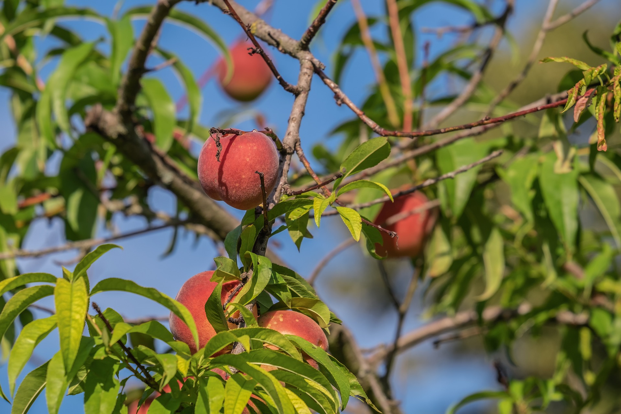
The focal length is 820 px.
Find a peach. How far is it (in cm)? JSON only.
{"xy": [197, 308], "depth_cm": 73.7}
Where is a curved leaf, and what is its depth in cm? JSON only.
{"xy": [151, 296], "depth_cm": 63.2}
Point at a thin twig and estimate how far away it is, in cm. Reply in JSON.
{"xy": [127, 351], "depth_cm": 65.6}
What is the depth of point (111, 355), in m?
0.66
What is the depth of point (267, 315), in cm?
74.6
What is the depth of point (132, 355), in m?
0.67
